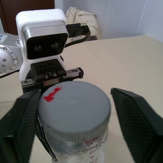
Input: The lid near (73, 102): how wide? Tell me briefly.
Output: Best guess: 4.5 centimeters.
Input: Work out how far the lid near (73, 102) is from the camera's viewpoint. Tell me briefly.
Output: Depth: 8.8 centimeters.
